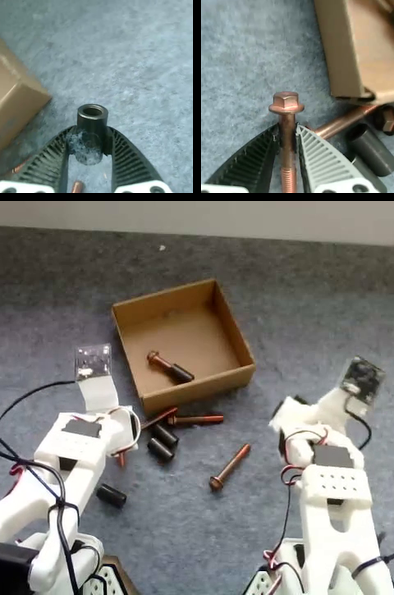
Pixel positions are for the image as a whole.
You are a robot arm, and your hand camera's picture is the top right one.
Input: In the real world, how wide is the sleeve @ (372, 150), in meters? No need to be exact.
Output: 0.02 meters
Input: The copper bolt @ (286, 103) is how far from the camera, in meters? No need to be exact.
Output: 0.11 meters
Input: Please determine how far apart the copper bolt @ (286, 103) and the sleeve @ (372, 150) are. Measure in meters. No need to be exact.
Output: 0.07 meters
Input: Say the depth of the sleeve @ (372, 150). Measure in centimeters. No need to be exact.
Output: 13 centimeters
